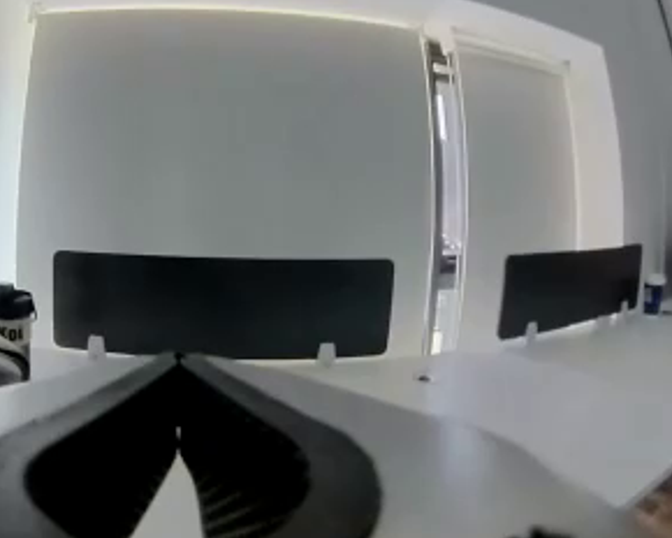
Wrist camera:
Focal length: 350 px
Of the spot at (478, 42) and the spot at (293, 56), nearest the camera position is the spot at (293, 56).
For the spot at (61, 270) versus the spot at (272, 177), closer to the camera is the spot at (61, 270).
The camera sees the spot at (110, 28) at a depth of 69.4 centimetres.
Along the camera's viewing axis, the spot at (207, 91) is 84.6 centimetres out.
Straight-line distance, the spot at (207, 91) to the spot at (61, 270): 63.0 centimetres.
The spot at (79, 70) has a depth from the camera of 68.2 centimetres.
